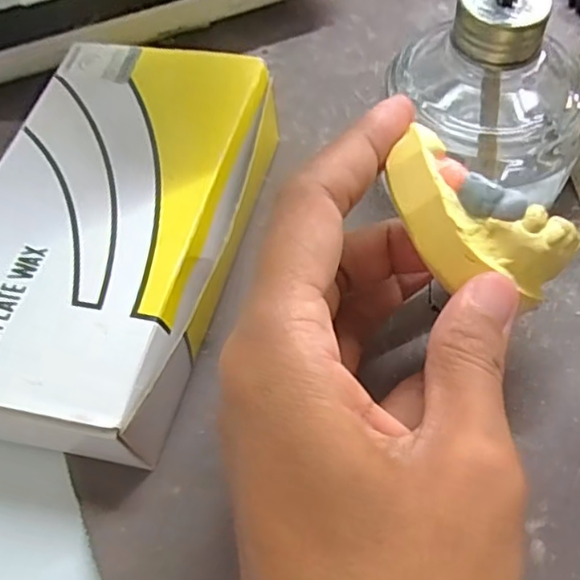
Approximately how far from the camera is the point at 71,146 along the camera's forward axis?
227 millimetres

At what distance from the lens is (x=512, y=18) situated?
185 millimetres

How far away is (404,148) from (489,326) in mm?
51

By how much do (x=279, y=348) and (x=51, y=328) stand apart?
91 mm

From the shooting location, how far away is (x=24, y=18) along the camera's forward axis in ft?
0.85

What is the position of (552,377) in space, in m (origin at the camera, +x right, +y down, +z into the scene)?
(0.090, 0.029, 0.185)

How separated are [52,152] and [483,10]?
15.0cm

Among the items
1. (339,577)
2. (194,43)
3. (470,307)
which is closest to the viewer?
(339,577)

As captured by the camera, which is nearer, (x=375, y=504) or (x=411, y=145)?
(x=375, y=504)

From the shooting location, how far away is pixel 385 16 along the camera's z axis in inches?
12.13

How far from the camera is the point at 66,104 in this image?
23.9cm

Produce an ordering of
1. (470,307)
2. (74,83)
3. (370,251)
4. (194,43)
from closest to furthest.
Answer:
1. (470,307)
2. (370,251)
3. (74,83)
4. (194,43)

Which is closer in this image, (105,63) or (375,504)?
(375,504)

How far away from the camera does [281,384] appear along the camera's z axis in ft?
0.37

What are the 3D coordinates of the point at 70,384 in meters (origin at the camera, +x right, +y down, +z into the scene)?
(-0.060, 0.028, 0.167)

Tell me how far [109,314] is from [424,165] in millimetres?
99

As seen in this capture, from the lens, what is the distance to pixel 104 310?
0.595ft

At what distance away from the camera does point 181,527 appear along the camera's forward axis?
169 mm

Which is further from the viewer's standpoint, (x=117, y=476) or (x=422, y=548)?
(x=117, y=476)

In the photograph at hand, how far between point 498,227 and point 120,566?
14.2 cm

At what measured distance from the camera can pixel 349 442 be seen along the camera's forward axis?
107 millimetres

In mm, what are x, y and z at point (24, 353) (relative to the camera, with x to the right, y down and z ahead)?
(-74, 20, 176)

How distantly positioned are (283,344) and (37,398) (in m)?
0.09
